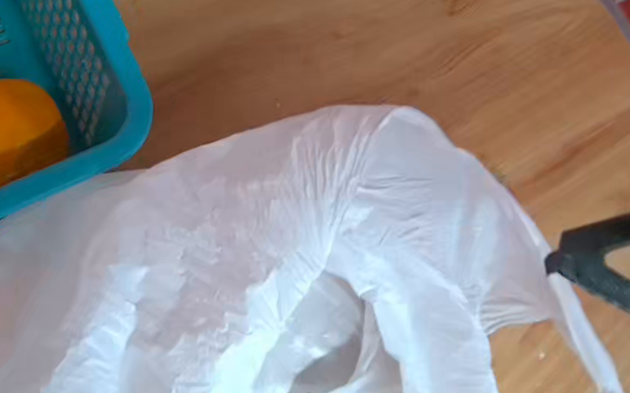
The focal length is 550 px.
### Is the surface at x=521, y=350 located more distant from the camera compared to the surface at x=609, y=292?
Yes.

### Determine whether the plastic bag at x=256, y=295 is positioned farther from the camera than the surface at x=10, y=271.
No.

### how far away is the surface at x=182, y=359 from the camera in this shot
[cm]
Around 20.8 cm.

### Distance, the surface at x=176, y=382 to the plastic bag at x=256, y=295 (cm)?
Around 4.2 cm.

### What depth would a depth sensor at the camera report for the surface at x=512, y=363 (cm)?
Around 43.6 cm.

### Straight-line distance, the surface at x=182, y=359 to the surface at x=10, y=271 (cm)?
Around 13.1 cm.

### How far into the scene is the surface at x=176, y=382, counting from the camera (cm)?
Around 20.5 cm.

### does the camera sit more than 9 cm from the surface at x=291, y=266
Yes.

